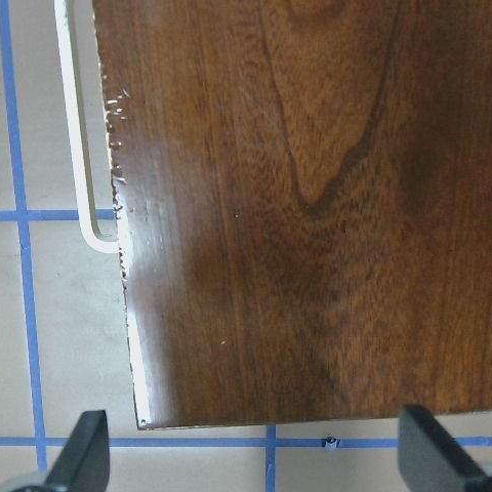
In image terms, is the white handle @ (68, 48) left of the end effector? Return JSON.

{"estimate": true}

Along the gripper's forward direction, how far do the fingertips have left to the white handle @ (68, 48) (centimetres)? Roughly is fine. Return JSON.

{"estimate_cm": 17}

